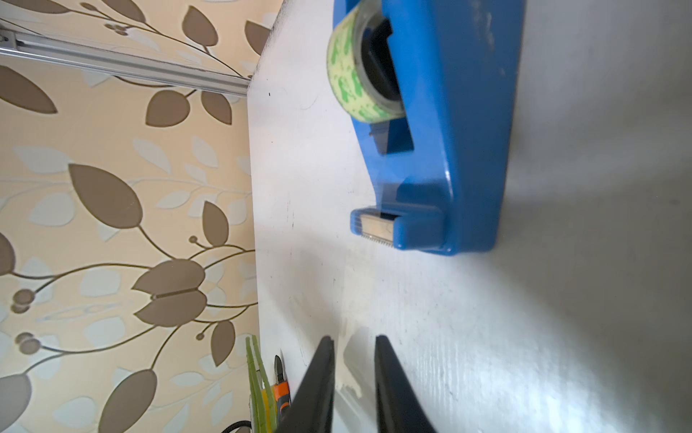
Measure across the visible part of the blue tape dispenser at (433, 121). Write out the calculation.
Physical span ≈ 5.9 cm
Edge pixels: (349, 113), (510, 130)
Apparent span = √((510 - 349)² + (130 - 113)²) = 162 px
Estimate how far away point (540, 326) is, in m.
0.09
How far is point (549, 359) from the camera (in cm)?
8.6
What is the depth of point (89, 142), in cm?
51.3
